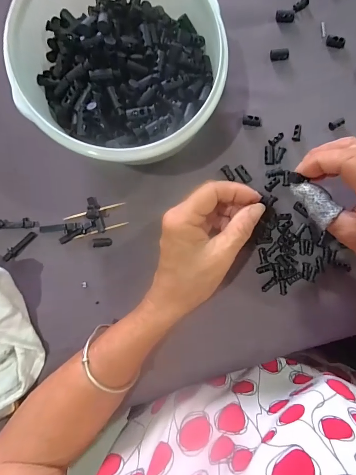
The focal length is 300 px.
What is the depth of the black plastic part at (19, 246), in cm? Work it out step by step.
Opposite edges: (3, 260), (36, 232)
Real span ≈ 4.2 cm
Span in pixels = √((36 - 3)² + (260 - 232)²) = 43 px
Depth = focal length × real span / span in pixels = 300 × 4.2 / 43 = 29.3 cm
